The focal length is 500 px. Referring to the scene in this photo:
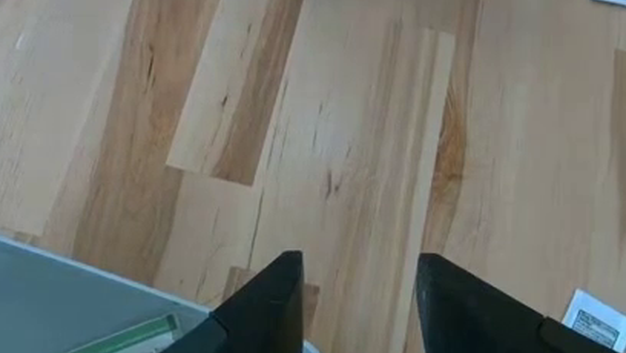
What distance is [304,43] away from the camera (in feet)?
0.893

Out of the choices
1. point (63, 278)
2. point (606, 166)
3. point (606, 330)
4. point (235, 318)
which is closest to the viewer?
point (235, 318)

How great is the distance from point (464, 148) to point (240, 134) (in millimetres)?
117

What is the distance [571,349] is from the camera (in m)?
0.064

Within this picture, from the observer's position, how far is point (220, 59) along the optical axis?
266 mm

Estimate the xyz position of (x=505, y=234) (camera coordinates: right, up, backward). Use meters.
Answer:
(0.098, -0.029, -0.251)

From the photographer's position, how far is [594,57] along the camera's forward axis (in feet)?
0.934

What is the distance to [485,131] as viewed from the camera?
0.266 metres

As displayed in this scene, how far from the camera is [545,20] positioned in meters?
0.289

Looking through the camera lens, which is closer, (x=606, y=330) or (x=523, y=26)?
(x=606, y=330)

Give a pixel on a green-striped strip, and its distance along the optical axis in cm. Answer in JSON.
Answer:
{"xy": [105, 350], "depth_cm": 21.8}

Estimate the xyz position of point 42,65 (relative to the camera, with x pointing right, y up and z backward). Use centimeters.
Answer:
(-13.8, 5.7, -25.6)

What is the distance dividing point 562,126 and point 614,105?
0.036 m

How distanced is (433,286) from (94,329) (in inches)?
7.16

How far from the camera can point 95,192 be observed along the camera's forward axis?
0.787 ft

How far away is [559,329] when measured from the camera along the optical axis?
0.070 metres

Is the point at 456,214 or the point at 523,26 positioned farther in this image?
the point at 523,26
